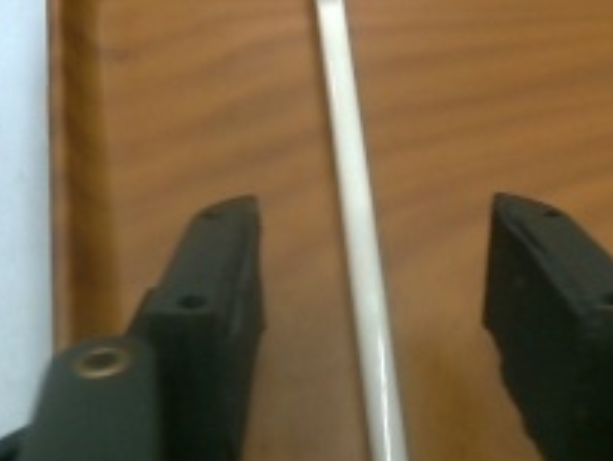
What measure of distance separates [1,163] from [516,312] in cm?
10.5

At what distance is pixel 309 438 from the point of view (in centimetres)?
11.0

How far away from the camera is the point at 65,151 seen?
12.1 cm

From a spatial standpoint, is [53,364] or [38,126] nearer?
[53,364]

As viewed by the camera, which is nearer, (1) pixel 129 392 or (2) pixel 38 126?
(1) pixel 129 392

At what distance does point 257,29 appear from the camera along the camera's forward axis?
15.4 cm

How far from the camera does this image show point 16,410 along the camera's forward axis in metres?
0.111

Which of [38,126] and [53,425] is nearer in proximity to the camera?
[53,425]

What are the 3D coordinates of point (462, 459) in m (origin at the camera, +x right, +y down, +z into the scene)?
(0.026, 0.038, 0.111)

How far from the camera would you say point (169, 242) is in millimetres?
124

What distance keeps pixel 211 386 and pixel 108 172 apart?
0.231ft

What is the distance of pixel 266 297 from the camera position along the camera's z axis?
4.76 inches

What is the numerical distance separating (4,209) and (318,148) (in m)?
0.064

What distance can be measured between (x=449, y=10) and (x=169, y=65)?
71 mm

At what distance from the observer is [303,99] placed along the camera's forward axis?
5.71 inches

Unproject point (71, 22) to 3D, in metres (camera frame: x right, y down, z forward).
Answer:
(-0.051, -0.045, 0.141)

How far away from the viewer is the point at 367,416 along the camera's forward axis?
11.3cm

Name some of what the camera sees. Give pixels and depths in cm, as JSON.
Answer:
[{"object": "chopstick", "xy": [358, 221], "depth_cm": 12.9}]
